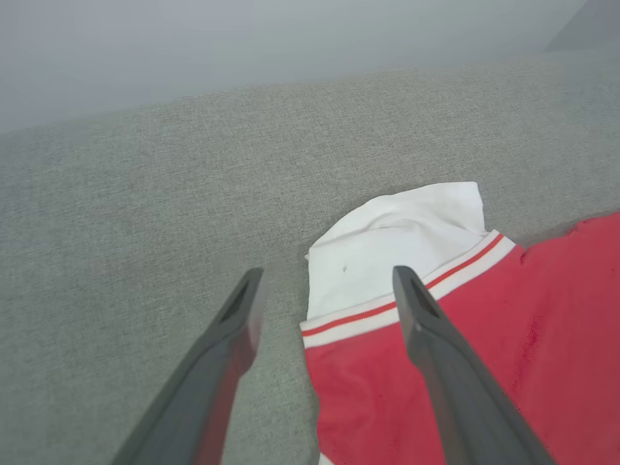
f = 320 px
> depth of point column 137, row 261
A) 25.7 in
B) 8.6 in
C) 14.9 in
B)
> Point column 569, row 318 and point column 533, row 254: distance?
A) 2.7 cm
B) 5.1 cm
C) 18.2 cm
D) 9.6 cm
B)
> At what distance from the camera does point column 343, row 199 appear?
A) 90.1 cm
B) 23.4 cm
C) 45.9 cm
B)
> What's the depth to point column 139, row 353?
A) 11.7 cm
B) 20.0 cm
B)
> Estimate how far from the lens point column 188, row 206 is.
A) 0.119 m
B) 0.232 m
B)
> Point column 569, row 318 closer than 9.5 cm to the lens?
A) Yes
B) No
B)
